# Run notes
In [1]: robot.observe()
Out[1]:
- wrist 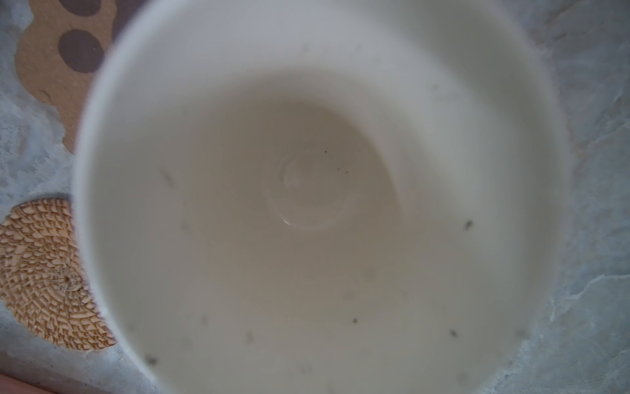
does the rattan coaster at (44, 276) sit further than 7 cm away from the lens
yes
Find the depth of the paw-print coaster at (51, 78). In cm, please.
12.5 cm
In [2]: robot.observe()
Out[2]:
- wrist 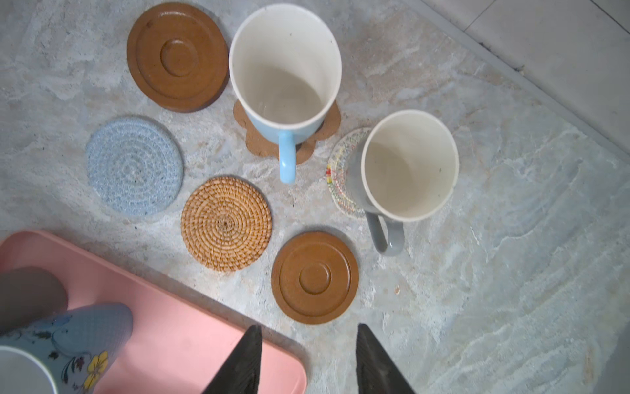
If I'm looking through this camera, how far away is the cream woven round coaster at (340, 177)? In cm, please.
27.4 cm
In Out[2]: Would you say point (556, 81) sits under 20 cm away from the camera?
no
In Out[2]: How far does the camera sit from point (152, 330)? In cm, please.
27.0 cm
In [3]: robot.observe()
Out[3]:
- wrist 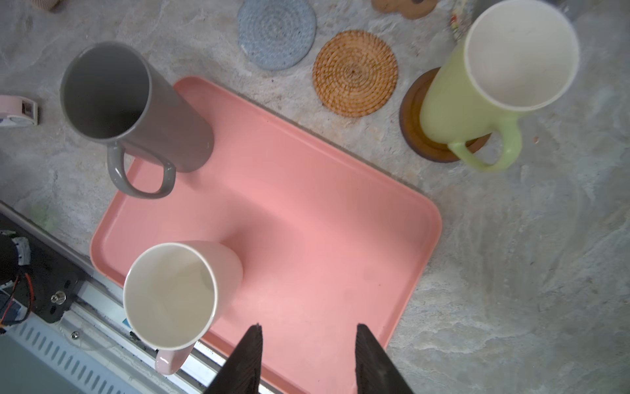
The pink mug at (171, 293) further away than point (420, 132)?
no
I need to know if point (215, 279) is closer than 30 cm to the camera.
yes
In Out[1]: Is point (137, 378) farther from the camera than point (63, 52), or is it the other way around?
point (137, 378)
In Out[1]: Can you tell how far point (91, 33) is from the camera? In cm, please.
12.0 cm
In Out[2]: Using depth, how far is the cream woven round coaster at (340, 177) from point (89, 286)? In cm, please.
32.3 cm
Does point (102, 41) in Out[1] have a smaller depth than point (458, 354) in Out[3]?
yes
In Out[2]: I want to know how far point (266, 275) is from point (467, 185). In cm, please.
28.8 cm
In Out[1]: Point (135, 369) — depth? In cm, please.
17.6 cm
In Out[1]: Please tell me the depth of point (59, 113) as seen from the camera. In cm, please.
12.9 cm
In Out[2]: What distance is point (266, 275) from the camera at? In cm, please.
28.0 cm
